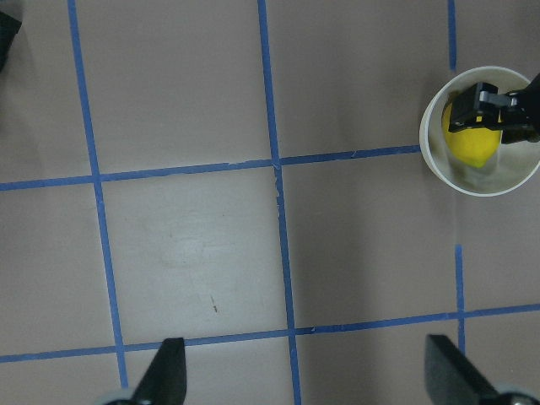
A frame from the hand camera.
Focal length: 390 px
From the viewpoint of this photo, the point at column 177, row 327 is 54.6 centimeters away.
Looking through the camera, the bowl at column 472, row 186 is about 48.6 centimeters away.
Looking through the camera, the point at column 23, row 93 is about 50.3 centimeters away.
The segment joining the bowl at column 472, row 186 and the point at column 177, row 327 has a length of 43.2 centimeters.
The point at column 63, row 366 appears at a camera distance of 54.8 centimeters.
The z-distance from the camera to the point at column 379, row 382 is 56.3 centimeters.
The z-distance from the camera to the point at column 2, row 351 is 54.3 centimeters.
